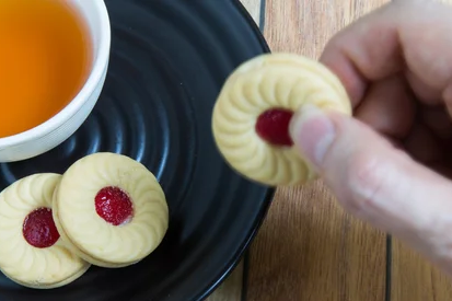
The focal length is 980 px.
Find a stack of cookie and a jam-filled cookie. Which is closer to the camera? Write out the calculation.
Stack of cookie: at (76, 220), depth ≈ 35.8 cm
Jam-filled cookie: at (271, 115), depth ≈ 32.2 cm
Compare the depths: 32.2 < 35.8
Closer: jam-filled cookie
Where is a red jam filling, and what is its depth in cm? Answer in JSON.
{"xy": [114, 206], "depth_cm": 37.4}
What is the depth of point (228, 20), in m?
0.387
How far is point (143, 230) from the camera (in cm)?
37.0
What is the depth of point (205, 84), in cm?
39.3
